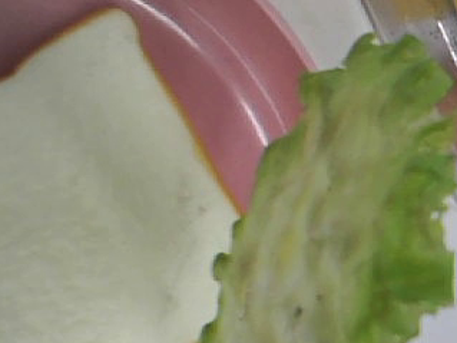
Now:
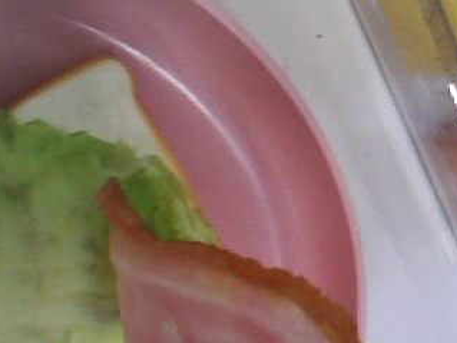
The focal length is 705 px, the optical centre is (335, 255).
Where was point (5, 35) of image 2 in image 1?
out of view
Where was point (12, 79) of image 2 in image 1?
[22, 33]
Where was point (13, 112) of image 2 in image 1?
[28, 61]
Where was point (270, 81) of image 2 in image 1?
[266, 24]
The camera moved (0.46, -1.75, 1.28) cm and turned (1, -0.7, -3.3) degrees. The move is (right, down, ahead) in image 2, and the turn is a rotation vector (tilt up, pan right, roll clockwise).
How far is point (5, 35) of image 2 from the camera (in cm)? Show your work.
Match in image 1: out of view, so can't triangulate
Depth by eye ≈ 19.6 cm
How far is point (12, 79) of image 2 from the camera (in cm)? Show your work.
Match in image 1: (22, 33)
Lens distortion: small
Corrected for the turn = (22, 33) rotated by (-1, 0.7, 3.3) degrees = (47, 30)
Shift in y = 30 - 79 = -49 px
Pixels from centre = 30 - 255 = -225 px
Depth = (focal length · move down - pixels from centre · move ahead) / shift = (705 · (-1.75) - (-225) · 1.28) / (-49) = (-1233.75 - (-288)) / (-49) = -945.75 / (-49) = 19.3 cm
